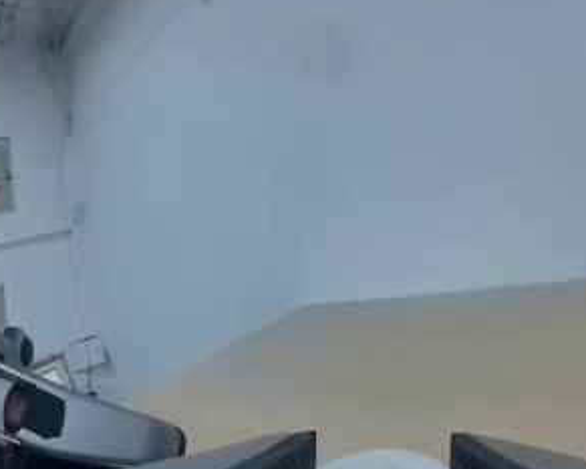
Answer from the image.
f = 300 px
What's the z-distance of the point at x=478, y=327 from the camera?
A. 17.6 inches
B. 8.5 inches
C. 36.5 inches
A.
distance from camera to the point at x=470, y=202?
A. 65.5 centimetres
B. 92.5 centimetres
A.
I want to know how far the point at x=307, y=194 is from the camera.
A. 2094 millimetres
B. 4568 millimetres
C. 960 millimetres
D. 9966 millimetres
C.
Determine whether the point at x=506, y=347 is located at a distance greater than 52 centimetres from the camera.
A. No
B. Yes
A.
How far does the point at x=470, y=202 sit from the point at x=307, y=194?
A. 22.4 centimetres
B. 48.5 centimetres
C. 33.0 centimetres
B.
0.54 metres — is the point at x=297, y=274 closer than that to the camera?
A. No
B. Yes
A.
